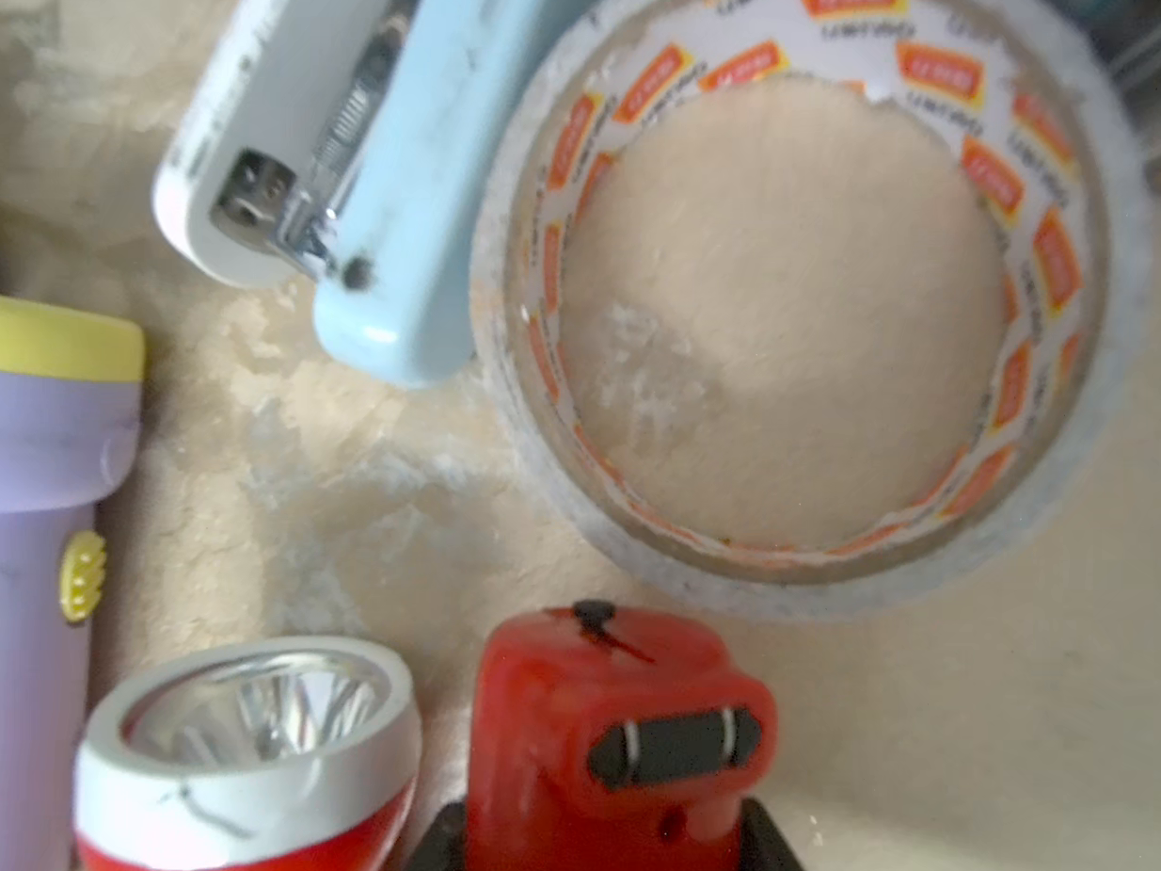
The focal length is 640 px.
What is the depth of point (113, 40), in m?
0.14
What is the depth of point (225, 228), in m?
0.11
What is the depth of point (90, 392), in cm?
11.1
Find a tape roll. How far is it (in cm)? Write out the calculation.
Location: (878, 10)
Edge pixels: (472, 273), (1148, 273)
Size in pixels = 1148 - 472 = 676 px
Physical size ≈ 9.1 cm
Distance = focal length * physical size / size in pixels = 640 * 9.1 / 676 = 8.6 cm
